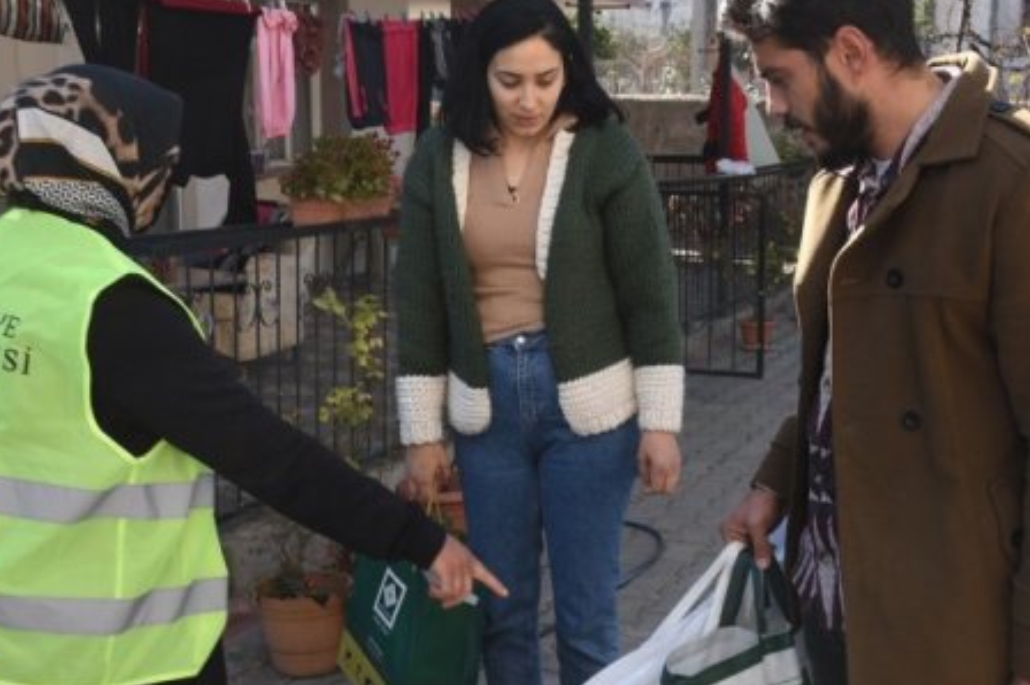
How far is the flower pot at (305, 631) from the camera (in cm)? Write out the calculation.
Endpoints: (259, 627), (342, 627)
Actual size ≈ 24.7 cm
Apparent size = 342 − 259 = 83 px
Focal length ≈ 1360 px
Depth = focal length × actual size ÷ apparent size = 1360 × 24.7 ÷ 83 = 404.7 cm
